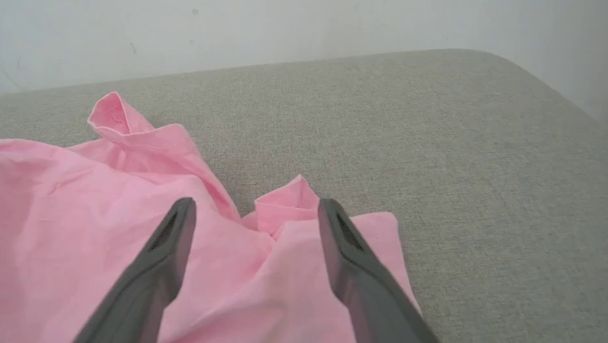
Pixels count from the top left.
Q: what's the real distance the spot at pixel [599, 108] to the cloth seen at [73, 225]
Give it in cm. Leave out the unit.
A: 95.2
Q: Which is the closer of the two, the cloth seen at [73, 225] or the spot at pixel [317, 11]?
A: cloth seen at [73, 225]
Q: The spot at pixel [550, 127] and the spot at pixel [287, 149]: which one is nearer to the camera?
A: spot at pixel [287, 149]
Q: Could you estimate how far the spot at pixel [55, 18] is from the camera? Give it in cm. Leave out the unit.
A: 46.5
